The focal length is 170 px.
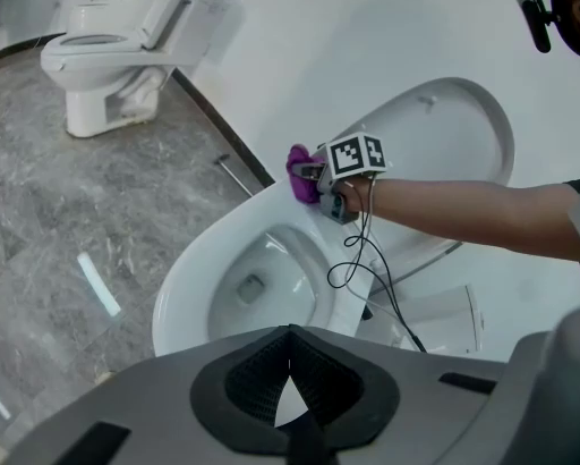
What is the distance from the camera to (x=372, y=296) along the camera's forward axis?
3.062 ft

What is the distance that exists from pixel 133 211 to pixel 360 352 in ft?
2.673

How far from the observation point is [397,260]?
18.31 inches

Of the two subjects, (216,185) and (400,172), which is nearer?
(400,172)

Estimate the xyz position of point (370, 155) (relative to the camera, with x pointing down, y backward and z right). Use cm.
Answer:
(-12.4, -25.2, 13.0)

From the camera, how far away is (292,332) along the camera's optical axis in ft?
0.310

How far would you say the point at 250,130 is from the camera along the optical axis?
92.6 centimetres

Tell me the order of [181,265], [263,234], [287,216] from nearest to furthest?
[181,265], [263,234], [287,216]

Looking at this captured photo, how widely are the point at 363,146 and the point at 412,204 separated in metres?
0.121

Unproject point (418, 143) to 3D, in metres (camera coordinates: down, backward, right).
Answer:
(-0.225, -0.350, 0.322)

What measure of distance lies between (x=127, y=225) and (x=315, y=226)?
0.684 meters

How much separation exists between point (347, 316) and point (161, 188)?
0.852m

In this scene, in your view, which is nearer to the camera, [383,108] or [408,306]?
[383,108]

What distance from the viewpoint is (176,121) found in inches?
32.98

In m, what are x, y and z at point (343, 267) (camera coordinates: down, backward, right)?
(0.087, -0.420, 0.137)

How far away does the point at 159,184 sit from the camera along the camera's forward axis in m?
0.646

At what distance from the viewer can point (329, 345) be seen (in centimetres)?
7.7

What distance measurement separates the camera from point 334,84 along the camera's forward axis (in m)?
0.611

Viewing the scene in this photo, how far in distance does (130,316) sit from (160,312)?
0.472 meters

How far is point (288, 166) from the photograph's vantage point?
388 mm

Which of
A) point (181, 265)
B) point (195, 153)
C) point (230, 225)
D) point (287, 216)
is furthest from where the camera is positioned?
point (195, 153)

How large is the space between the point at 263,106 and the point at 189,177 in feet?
1.799
